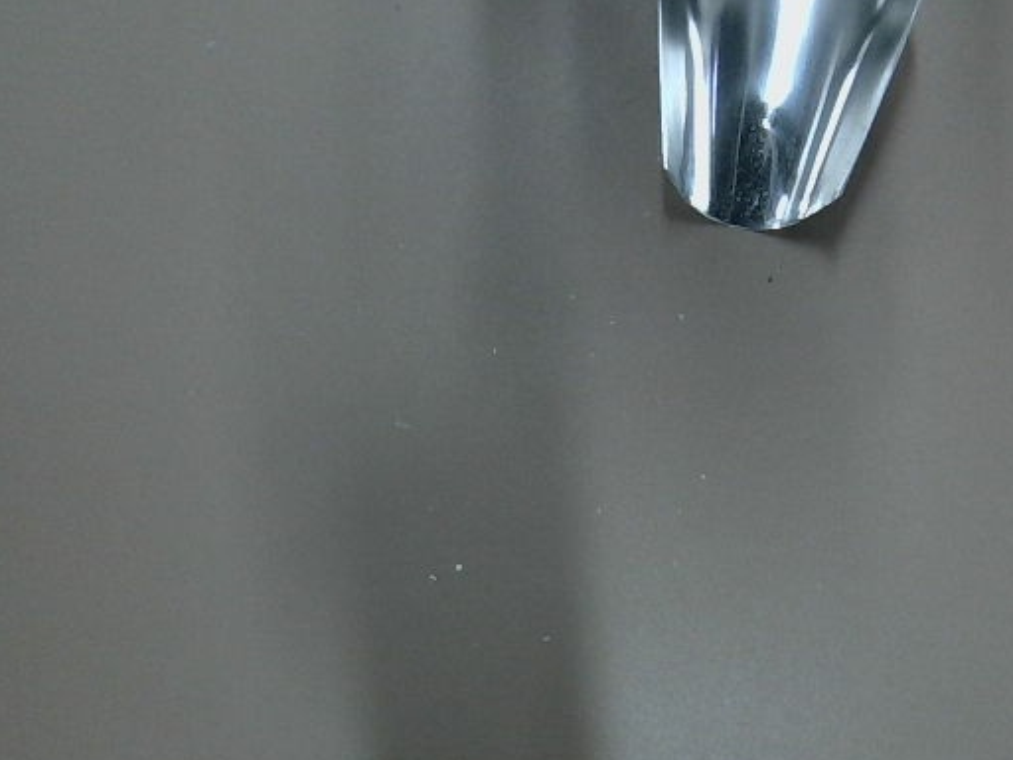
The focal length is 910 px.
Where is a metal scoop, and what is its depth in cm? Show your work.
Location: (786, 10)
Endpoints: (660, 74), (891, 74)
Size in the image = 891 - 660 = 231 px
True size ≈ 8.7 cm
Distance from the camera = focal length * true size / size in the image = 910 * 8.7 / 231 = 34.3 cm
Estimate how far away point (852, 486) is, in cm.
35.6
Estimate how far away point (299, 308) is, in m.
0.369
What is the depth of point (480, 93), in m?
0.368
